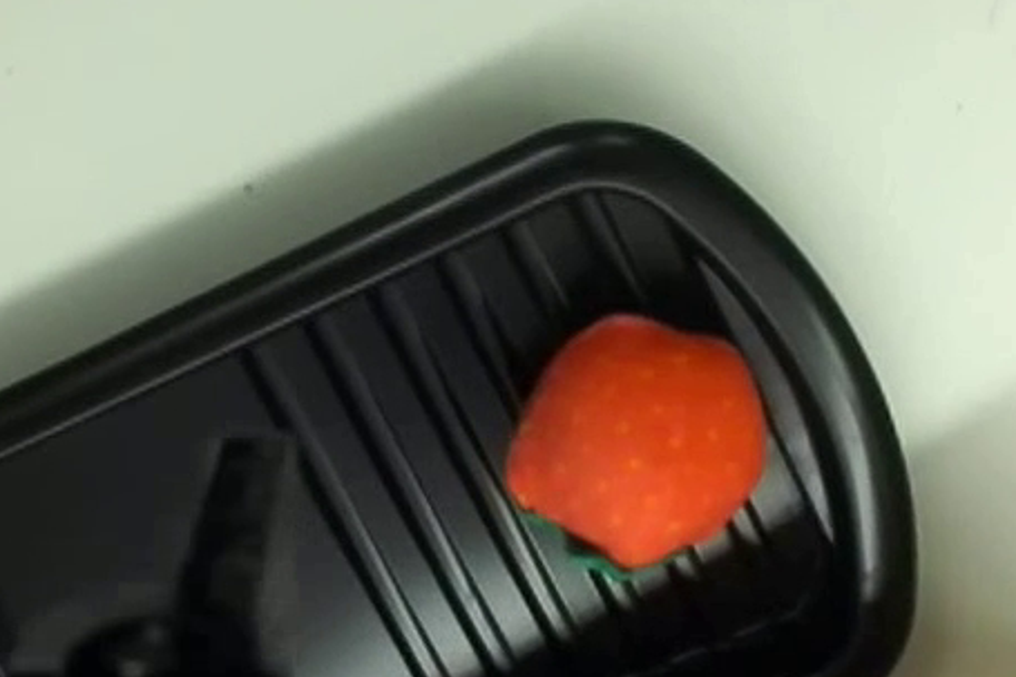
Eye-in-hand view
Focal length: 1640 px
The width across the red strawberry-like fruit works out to 5.1 centimetres.
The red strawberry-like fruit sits 34.2 centimetres from the camera.
